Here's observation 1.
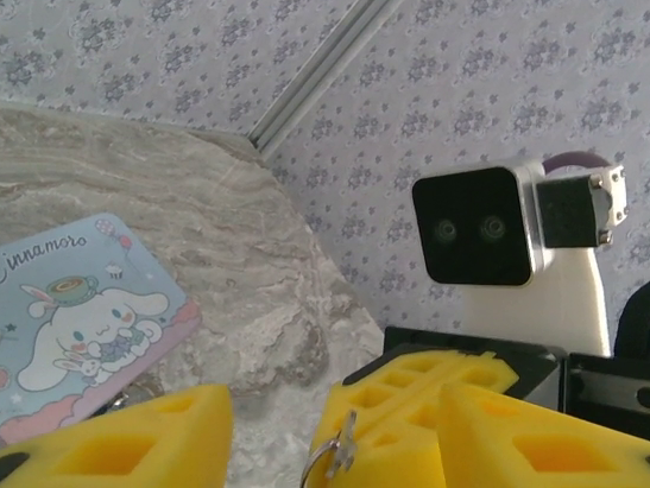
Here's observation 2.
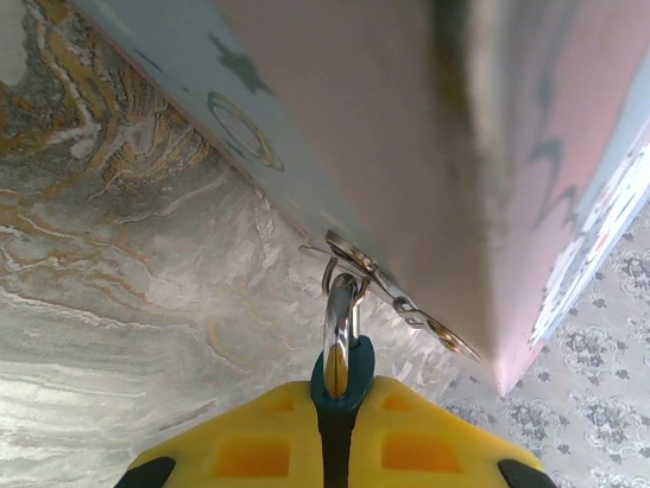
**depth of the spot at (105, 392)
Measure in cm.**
Around 13.5 cm

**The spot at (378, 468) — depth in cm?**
Around 6.2 cm

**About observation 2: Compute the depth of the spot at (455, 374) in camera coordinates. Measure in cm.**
Around 56.8 cm

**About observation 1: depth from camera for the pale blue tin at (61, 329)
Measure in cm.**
Around 31.3 cm

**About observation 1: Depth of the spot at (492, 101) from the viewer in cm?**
Around 67.8 cm

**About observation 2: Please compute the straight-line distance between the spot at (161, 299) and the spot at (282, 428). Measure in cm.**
Around 7.1 cm

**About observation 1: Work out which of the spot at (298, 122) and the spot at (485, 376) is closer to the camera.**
The spot at (485, 376)

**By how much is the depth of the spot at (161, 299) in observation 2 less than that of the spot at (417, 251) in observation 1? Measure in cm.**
63.1 cm

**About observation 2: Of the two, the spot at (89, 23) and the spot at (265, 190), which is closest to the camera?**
The spot at (89, 23)

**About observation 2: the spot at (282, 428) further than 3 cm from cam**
Yep

